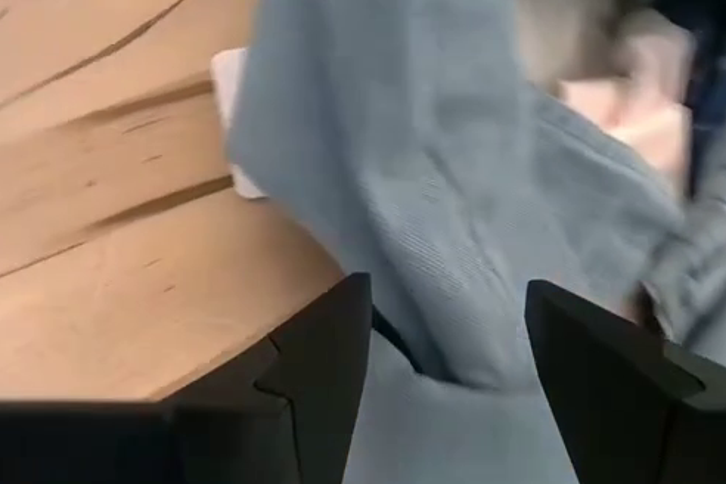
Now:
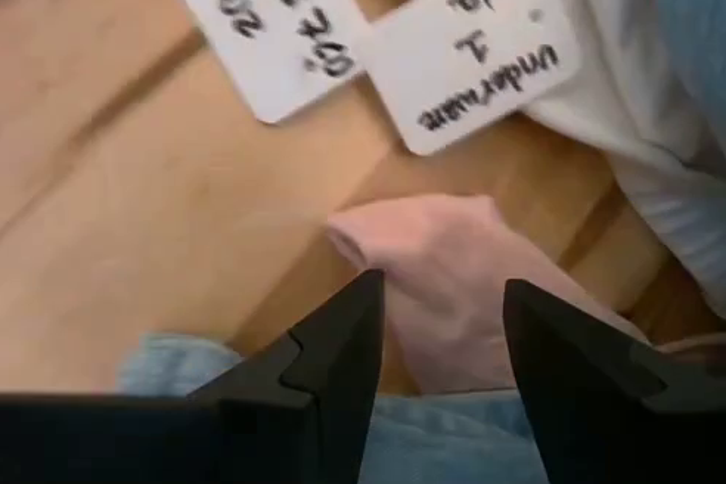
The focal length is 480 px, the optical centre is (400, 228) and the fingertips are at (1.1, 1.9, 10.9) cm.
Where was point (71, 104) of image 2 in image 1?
[97, 202]
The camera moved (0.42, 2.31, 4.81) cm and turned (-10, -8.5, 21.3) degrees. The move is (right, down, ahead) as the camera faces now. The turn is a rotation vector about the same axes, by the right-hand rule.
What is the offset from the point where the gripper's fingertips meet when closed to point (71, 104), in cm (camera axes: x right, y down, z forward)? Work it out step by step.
In image 1: (97, 202)
Lens distortion: small
Without the rotation = (97, 202) rotated by (10, 8.5, -21.3) degrees = (182, 216)
Shift in y = 216 - 104 = 112 px
Pixels from centre = 216 - 228 = -12 px
Depth = (focal length * move down - pixels from centre * move ahead) / shift = (480 * 2.31 - (-12) * 4.81) / 112 = (1108.8 - (-57.72)) / 112 = 1166.52 / 112 = 10.4 cm
Right of the camera = (x - centre x) * depth / focal length = (71 - 400) * 10.4 / 480 = -7.1 cm
Down from the camera = (y - centre y) * depth / focal length = (104 - 228) * 10.4 / 480 = -2.7 cm
From the fingertips = (right, down, depth) - fingertips = (-7.1, -2.7, 10.4) - (1.1, 1.9, 10.9) = (-8.2, -4.6, -0.5) cm
If I closed now, would that point be between the fingertips? no
